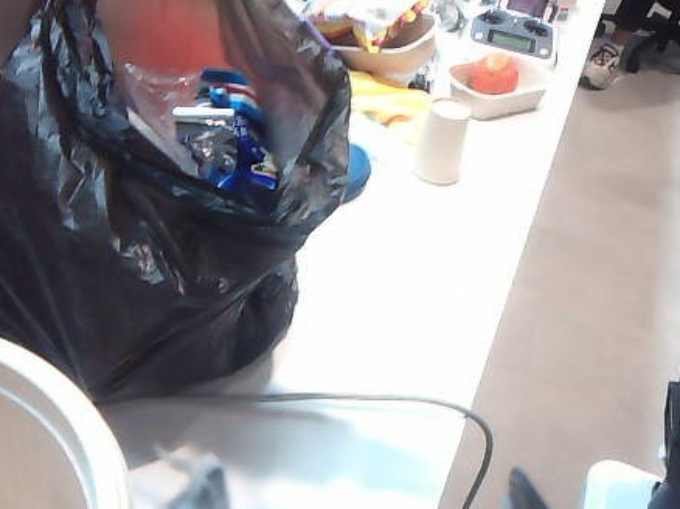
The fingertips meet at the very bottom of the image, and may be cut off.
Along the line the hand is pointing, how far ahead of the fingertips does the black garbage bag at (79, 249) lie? Approximately 33.8 cm.
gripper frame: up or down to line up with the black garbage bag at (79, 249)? Down.
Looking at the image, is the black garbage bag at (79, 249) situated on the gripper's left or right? Left.
